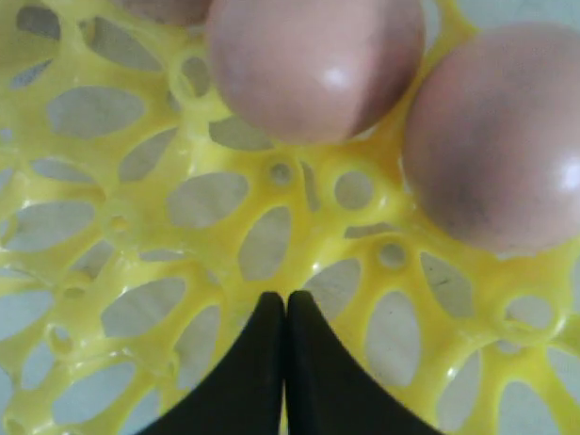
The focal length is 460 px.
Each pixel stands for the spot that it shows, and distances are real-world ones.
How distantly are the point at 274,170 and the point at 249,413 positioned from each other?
0.10 meters

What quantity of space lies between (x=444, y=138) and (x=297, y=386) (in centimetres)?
5.3

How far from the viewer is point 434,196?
93 millimetres

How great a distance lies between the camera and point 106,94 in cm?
17.6

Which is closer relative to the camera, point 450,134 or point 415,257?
point 450,134

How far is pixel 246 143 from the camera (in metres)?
0.16

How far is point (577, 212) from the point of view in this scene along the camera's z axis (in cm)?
8.1

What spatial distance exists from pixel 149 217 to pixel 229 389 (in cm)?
7.5

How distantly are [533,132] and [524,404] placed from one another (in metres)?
0.12

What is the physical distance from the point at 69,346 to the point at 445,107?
14.0 cm

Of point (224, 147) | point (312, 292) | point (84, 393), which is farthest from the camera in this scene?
point (84, 393)

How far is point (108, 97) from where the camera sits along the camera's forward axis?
176mm

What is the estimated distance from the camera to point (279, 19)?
88 mm

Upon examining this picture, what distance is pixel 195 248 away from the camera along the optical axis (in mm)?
147

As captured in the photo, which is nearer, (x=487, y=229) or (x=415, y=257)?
(x=487, y=229)

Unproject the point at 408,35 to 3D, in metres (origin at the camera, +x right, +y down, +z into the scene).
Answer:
(0.024, -0.037, 0.093)

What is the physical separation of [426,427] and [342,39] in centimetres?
6.6

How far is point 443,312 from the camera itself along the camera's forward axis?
5.27 inches

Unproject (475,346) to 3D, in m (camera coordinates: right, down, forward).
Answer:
(0.048, 0.034, 0.123)

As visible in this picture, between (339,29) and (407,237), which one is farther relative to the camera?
(407,237)

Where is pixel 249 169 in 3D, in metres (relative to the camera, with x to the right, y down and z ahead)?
(-0.014, -0.016, 0.159)

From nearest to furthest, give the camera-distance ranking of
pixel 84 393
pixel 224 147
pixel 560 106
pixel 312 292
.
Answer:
1. pixel 560 106
2. pixel 224 147
3. pixel 312 292
4. pixel 84 393

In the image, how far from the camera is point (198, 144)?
13.7 centimetres
